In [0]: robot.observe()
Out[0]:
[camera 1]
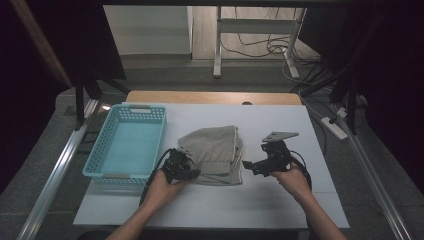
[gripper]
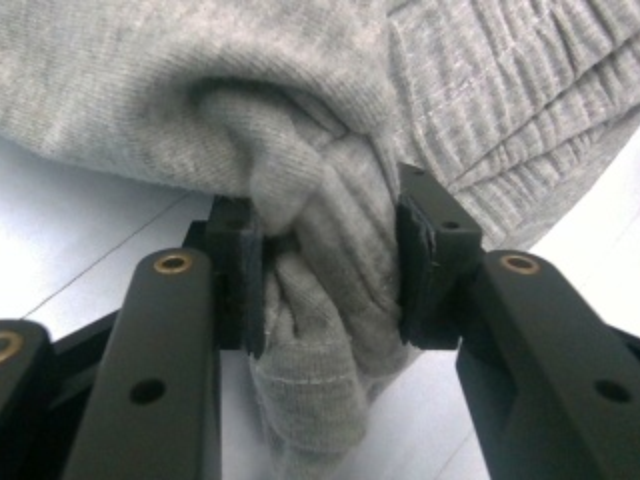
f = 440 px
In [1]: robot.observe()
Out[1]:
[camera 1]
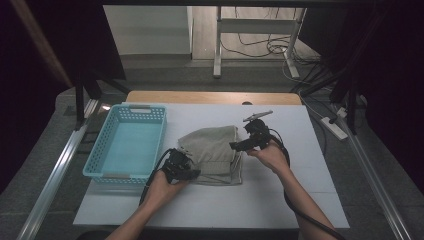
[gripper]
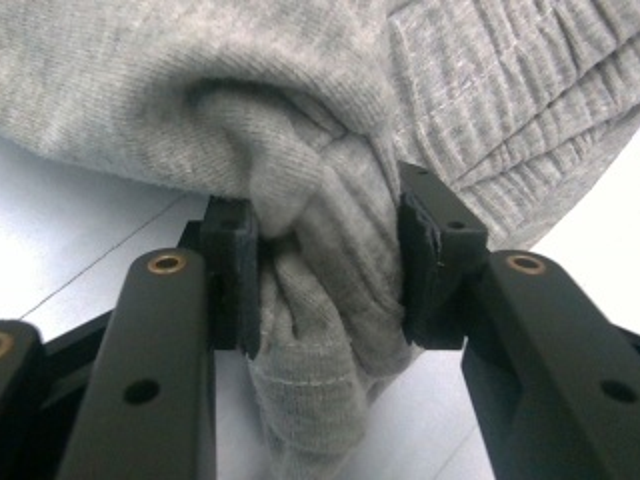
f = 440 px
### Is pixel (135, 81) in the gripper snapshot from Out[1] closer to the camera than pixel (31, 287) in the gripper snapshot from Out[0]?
yep

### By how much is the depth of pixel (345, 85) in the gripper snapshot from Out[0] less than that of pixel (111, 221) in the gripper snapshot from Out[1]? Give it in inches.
1.5 inches

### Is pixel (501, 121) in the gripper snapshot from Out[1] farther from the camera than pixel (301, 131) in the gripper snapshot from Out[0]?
yep

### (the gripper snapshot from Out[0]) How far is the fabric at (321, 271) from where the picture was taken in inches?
roughly 2.9 inches

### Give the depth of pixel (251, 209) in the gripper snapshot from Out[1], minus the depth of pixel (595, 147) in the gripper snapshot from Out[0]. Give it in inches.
-2.0 inches

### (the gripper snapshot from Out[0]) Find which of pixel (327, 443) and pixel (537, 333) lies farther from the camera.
pixel (327, 443)

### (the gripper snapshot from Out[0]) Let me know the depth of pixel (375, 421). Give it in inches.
roughly 4.1 inches

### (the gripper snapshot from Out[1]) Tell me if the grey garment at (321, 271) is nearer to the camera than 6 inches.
yep

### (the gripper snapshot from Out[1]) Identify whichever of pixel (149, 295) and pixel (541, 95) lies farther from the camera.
pixel (541, 95)

